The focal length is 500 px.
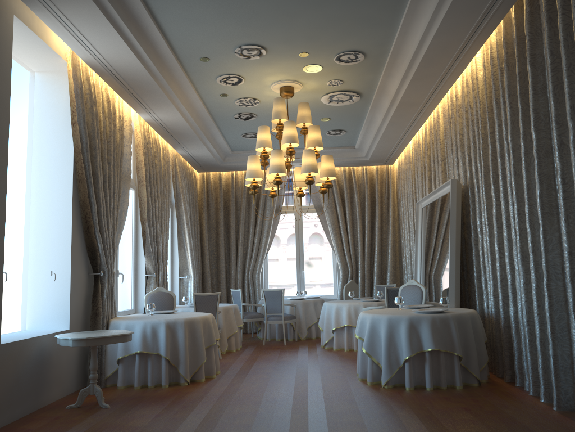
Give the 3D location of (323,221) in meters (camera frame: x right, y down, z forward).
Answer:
(0.90, 0.14, 12.62)

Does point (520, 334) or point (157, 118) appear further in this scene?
point (157, 118)

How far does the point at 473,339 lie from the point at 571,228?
1960mm

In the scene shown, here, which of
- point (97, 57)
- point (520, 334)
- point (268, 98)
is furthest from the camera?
point (268, 98)

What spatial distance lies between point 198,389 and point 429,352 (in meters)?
2.77

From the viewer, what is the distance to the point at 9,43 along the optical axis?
4996mm

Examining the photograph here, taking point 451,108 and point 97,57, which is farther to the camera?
point 451,108

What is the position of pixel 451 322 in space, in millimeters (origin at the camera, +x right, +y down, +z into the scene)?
(1901, 1231, 5762)

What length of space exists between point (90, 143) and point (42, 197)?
920 mm

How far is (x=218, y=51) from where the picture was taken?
21.7 feet

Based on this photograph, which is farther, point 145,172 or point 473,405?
point 145,172

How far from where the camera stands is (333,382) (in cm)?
621

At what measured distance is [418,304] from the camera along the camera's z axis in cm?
710

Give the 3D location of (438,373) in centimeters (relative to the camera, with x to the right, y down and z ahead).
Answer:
(173, 181, 571)

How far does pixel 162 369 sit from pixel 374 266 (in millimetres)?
7076

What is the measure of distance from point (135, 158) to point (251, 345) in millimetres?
4279

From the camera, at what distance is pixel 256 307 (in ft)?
40.0

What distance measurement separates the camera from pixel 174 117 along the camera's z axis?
845 cm

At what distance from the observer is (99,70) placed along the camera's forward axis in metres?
6.49

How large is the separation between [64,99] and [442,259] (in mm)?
5775

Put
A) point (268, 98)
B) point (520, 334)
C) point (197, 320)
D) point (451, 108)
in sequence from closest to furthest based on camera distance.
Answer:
1. point (520, 334)
2. point (197, 320)
3. point (451, 108)
4. point (268, 98)

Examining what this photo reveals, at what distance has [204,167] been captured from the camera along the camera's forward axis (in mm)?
12221

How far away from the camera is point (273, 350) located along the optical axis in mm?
9178
